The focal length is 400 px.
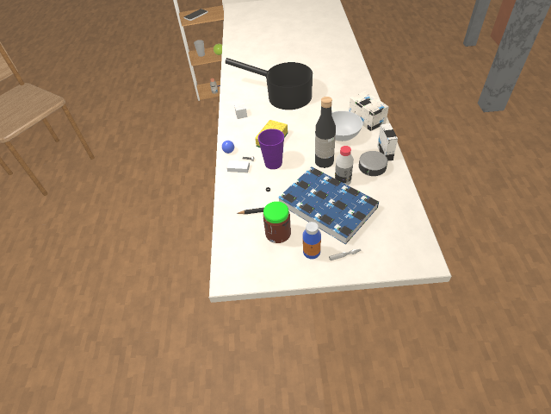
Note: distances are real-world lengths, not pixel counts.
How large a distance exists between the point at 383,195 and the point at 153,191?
5.527ft

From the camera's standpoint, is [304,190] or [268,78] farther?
[268,78]

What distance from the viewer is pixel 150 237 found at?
222.3cm

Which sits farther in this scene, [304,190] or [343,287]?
[304,190]

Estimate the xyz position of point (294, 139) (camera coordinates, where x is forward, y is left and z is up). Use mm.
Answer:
(1350, -66, 230)

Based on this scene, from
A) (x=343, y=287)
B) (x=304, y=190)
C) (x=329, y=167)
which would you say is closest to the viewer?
(x=343, y=287)

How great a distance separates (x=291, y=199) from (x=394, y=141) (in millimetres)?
362

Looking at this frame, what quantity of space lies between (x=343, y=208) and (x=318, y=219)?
7.8cm

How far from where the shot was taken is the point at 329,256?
1024 mm

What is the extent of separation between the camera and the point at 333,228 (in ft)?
3.469

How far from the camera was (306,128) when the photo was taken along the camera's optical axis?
1382 mm

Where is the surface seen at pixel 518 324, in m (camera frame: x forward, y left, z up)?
(1.767, -1.082, -0.523)

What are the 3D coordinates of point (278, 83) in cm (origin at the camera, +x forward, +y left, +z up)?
(154.3, -1.2, 48.0)

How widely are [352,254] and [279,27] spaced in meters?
1.316

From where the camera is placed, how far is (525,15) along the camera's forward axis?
88.42 inches

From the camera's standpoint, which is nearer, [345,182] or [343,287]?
[343,287]

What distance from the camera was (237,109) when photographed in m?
1.418

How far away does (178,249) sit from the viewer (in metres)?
2.156

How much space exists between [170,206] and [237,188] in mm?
1259

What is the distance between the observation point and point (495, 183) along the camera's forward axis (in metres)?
2.317

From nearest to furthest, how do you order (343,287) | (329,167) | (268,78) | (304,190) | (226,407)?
(343,287) < (304,190) < (329,167) < (268,78) < (226,407)

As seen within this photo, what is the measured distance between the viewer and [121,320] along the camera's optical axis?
1.906 metres

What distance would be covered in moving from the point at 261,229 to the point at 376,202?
331 mm
